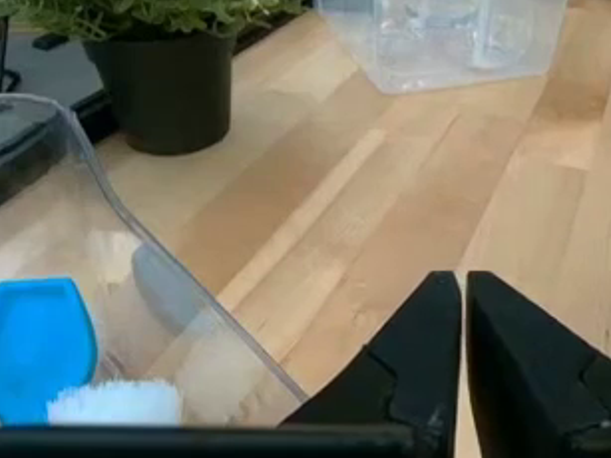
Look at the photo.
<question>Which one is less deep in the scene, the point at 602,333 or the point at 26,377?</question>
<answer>the point at 26,377</answer>
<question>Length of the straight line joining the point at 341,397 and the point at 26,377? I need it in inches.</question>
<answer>7.7in</answer>
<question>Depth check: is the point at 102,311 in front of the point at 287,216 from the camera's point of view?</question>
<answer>yes</answer>
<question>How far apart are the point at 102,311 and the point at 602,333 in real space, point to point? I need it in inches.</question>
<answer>8.7in</answer>
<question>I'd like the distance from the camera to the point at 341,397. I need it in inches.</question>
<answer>2.6in</answer>
